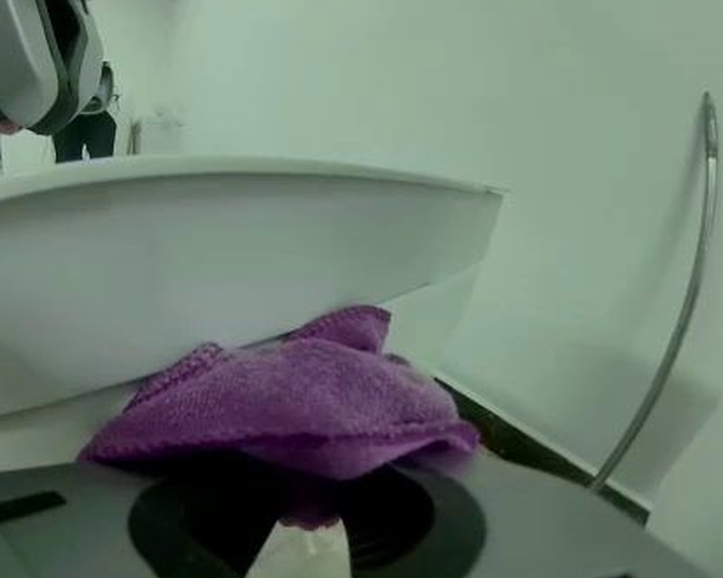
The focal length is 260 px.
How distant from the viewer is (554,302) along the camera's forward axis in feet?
1.517

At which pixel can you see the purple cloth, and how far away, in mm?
(289, 407), 74 mm

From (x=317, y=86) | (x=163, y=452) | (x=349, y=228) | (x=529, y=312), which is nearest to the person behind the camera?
(x=163, y=452)

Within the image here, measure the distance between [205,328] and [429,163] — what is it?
601 mm

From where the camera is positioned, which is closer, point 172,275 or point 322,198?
point 172,275

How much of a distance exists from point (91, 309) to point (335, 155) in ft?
2.574

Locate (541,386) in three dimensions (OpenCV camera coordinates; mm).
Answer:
(376, 194, 494)

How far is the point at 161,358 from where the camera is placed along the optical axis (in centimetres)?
7.9

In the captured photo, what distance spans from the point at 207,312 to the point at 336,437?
2.47 inches

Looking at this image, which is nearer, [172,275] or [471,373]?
[172,275]

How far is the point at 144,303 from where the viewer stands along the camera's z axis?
68mm

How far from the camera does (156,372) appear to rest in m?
0.079

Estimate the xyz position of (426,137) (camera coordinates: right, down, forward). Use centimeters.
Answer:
(15.5, -33.8, 55.8)

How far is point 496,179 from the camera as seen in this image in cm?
48.9

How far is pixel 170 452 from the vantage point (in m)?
0.057

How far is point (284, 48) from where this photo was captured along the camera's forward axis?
759 millimetres

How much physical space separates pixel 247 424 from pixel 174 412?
0.026 metres

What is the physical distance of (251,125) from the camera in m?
0.956
